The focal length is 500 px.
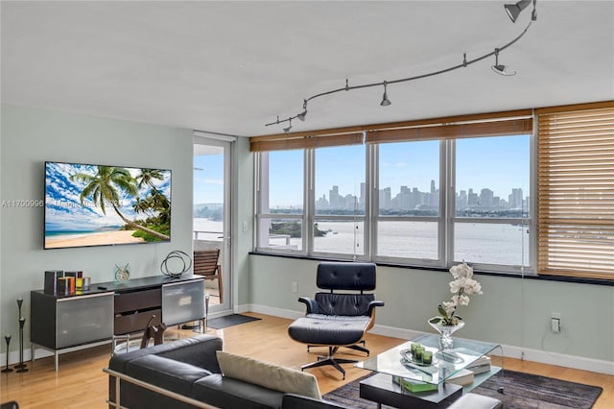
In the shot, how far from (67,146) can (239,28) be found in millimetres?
3103

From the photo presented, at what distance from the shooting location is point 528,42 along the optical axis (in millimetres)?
2969

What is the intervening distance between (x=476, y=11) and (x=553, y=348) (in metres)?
3.56

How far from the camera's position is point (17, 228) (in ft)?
15.4

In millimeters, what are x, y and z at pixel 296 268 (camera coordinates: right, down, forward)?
(-131, 832, 6562)

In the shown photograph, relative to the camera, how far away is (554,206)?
482cm

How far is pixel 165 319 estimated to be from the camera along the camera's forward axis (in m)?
5.38

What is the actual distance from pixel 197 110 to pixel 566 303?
13.1ft

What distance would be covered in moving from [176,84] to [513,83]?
2647 millimetres

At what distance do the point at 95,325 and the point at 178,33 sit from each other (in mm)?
3148

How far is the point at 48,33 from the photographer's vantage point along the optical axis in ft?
9.24

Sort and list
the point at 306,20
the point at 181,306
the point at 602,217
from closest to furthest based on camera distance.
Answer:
the point at 306,20 → the point at 602,217 → the point at 181,306

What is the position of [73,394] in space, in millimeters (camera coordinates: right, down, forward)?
(-1842, 1494, 3967)

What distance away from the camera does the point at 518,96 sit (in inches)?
173

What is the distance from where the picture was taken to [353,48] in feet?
10.0

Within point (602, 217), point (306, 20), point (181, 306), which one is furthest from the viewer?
point (181, 306)

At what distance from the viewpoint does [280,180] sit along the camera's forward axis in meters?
7.00

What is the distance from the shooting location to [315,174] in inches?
263

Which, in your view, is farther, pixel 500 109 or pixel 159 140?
pixel 159 140

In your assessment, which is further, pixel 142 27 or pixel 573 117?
pixel 573 117

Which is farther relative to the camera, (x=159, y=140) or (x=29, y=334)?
(x=159, y=140)

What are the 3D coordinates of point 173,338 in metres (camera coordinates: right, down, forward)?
(-1.49, 1.49, 5.58)

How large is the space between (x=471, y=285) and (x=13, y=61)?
3.84m
